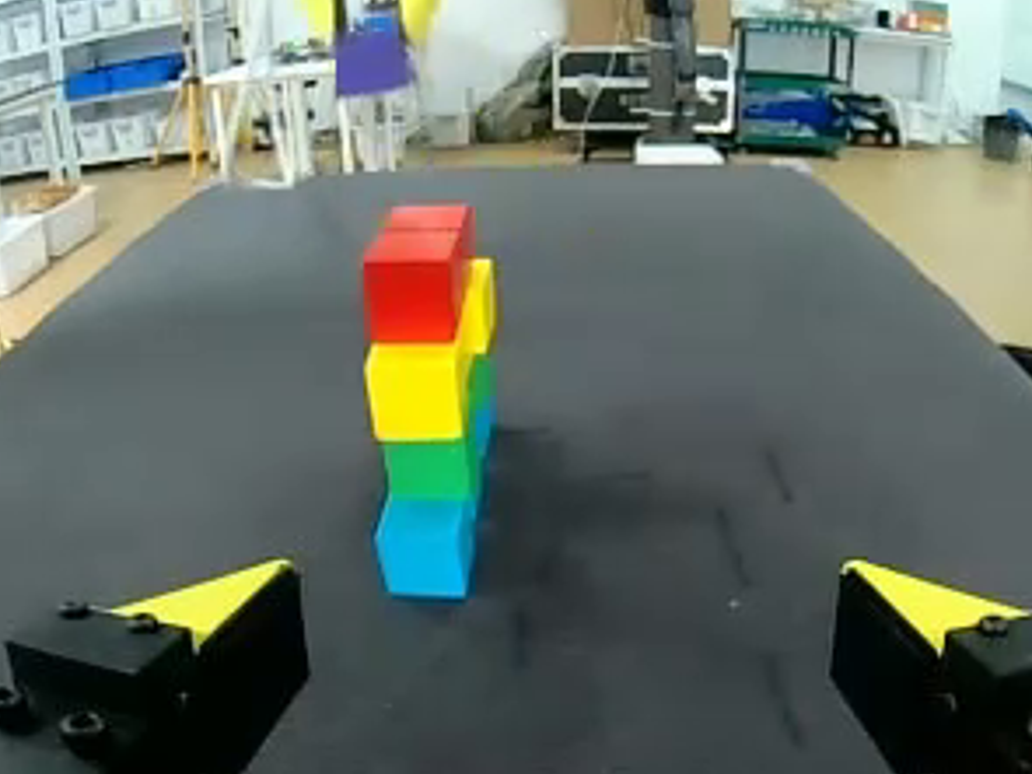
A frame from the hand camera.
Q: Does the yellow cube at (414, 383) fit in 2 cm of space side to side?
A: No.
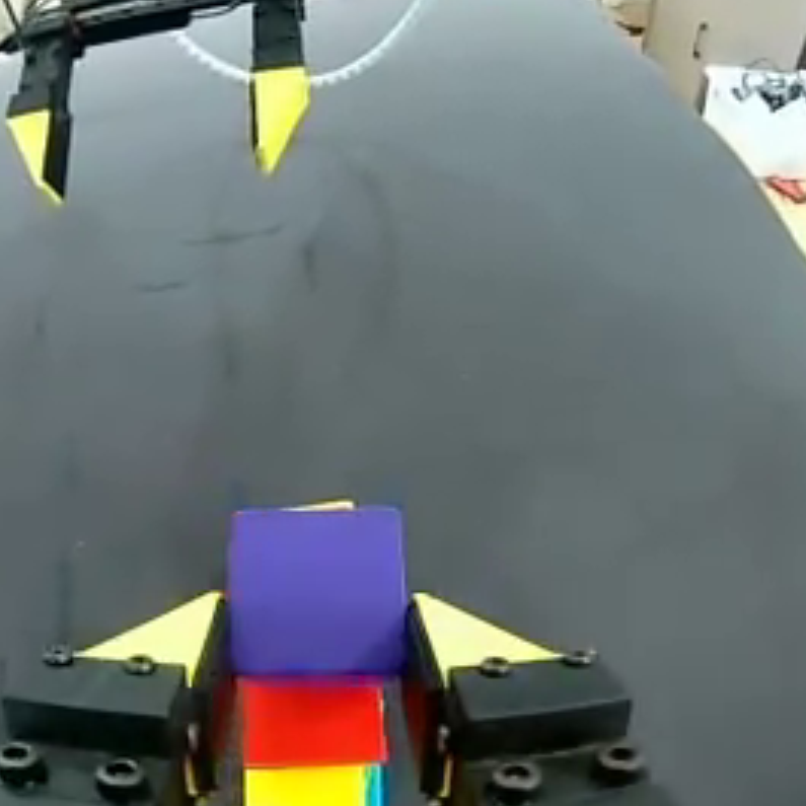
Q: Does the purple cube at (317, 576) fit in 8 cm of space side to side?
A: Yes.
